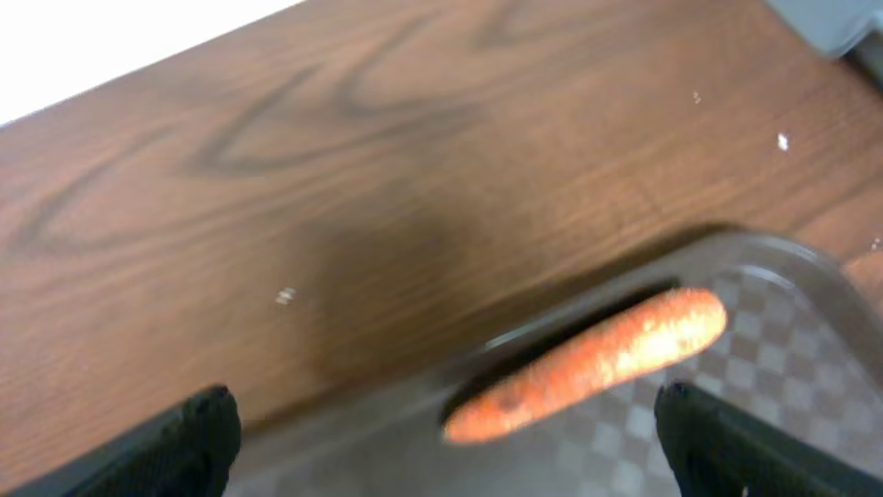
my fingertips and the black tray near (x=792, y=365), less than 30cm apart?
yep
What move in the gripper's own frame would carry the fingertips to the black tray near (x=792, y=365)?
right 16.4cm / down 6.8cm / forward 9.3cm
